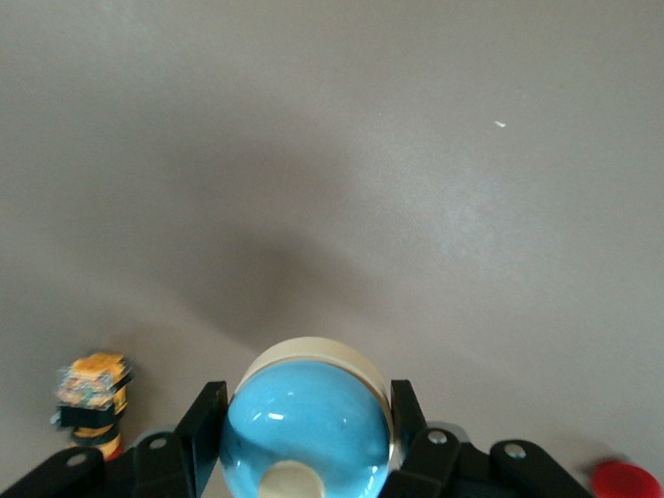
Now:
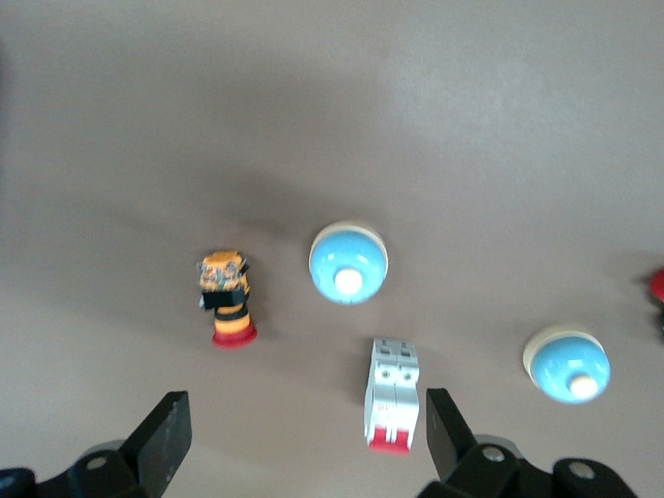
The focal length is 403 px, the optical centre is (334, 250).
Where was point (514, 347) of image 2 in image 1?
out of view
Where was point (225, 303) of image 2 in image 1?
[87, 423]
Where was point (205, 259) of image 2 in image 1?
[76, 363]
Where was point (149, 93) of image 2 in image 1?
[56, 157]
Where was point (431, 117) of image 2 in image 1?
[373, 249]
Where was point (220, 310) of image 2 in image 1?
[78, 432]
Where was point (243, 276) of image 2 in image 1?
[120, 390]
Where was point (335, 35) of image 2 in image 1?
[282, 142]
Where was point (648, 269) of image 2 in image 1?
[590, 458]
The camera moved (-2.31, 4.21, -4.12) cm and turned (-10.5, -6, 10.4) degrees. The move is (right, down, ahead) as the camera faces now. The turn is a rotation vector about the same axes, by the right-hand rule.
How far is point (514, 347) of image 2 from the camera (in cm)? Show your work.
Same point in image 1: out of view, so can't triangulate
Depth by eye ~ 35.5 cm
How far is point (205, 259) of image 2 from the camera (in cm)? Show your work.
Same point in image 1: (76, 363)
Lens distortion: small
With the camera's turn undone = (76, 363) rotated by (10.5, 6, -10.4) degrees = (156, 319)
Disparity in y = 319 - 259 = 60 px
Pixels from centre = 319 - 250 = 69 px
Depth = (focal length * move down - pixels from centre * move ahead) / disparity = (403 * 4.21 - 69 * (-4.12)) / 60 = (1696.63 - (-284.28)) / 60 = 1980.91 / 60 = 33.0 cm
